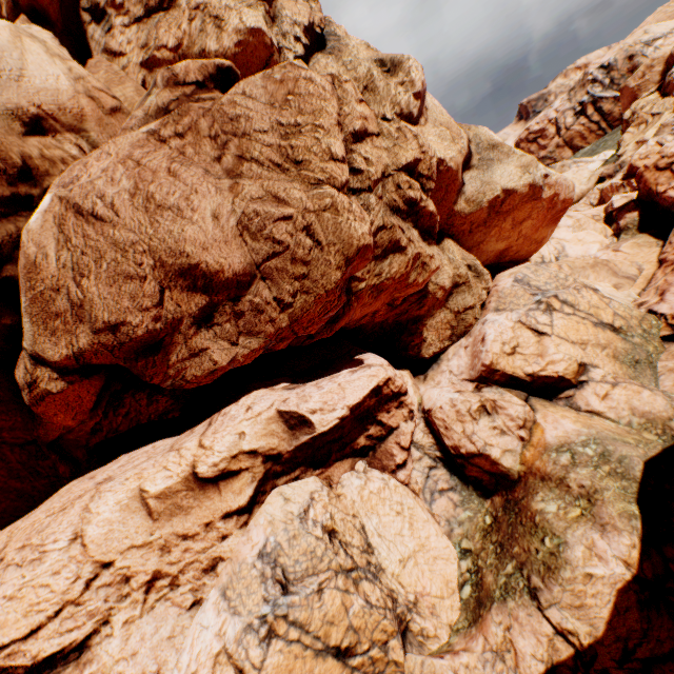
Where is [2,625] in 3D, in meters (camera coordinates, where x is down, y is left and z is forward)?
(5.95, 6.90, 6.96)

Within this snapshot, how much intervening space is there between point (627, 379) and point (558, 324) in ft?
9.53

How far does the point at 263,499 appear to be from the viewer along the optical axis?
1062 centimetres

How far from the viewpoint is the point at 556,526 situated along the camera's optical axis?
9922mm

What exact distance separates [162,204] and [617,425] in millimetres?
15799

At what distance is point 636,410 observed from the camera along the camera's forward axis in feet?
37.6

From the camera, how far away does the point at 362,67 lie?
46.1ft

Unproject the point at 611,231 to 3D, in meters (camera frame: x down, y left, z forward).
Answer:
(-7.10, -18.39, 22.59)

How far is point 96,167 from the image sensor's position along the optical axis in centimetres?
898

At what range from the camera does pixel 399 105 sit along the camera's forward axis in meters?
13.1

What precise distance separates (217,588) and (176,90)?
15157mm

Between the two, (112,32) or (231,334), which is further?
(112,32)

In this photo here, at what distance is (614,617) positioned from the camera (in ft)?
27.6

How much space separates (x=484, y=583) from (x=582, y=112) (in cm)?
9612

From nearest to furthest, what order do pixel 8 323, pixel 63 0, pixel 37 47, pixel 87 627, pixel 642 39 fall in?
pixel 87 627
pixel 8 323
pixel 37 47
pixel 63 0
pixel 642 39

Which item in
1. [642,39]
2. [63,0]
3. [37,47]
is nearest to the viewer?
[37,47]

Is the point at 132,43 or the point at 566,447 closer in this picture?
the point at 566,447

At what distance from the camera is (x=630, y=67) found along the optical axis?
67312mm

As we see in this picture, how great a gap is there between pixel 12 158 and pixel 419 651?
1884cm

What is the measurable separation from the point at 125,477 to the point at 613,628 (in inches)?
520

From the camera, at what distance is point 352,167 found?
10.9 m

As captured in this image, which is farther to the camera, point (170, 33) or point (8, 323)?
point (170, 33)

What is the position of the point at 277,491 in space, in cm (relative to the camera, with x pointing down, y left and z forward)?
(501, 193, 1094)
